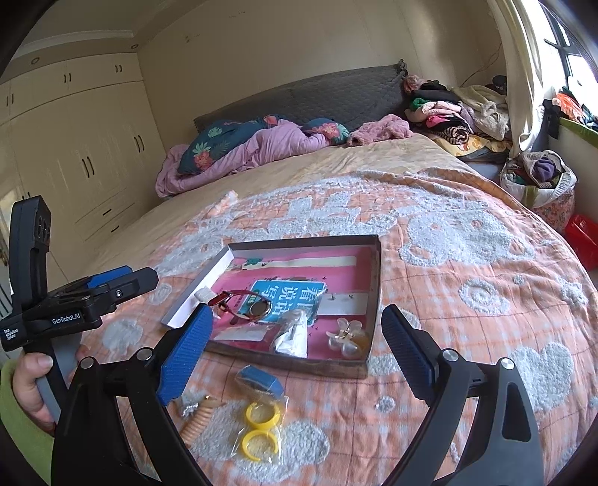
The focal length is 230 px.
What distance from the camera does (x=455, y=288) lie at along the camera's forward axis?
252mm

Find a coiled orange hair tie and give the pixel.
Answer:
(198, 420)

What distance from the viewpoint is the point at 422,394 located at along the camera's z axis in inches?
2.43

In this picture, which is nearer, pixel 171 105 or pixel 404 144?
pixel 404 144

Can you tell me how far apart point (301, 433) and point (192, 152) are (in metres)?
1.65

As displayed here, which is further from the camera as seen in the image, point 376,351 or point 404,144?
point 404,144

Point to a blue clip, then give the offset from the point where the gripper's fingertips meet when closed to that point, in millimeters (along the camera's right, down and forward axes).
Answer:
(261, 380), offset (-37, 98, 72)

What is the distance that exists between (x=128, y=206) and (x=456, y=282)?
2.76 meters

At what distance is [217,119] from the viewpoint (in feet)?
6.61

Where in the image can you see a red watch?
[239, 303]

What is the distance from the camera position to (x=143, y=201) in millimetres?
2201

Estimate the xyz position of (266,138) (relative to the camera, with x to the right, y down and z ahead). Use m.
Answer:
(-0.206, -0.713, 1.405)

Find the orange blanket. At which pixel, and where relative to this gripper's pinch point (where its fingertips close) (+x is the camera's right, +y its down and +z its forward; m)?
[467,292], offset (0.224, 0.025, 0.109)

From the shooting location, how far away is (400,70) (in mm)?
1389

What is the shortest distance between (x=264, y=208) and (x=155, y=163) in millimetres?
2523

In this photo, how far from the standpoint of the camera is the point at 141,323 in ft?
1.18

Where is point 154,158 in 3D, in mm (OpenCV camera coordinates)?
(-1793, -1095, 2324)

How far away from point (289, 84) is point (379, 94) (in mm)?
832

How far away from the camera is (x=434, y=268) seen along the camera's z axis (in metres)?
0.30

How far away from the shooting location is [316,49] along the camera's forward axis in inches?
61.71

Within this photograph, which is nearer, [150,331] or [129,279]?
[129,279]
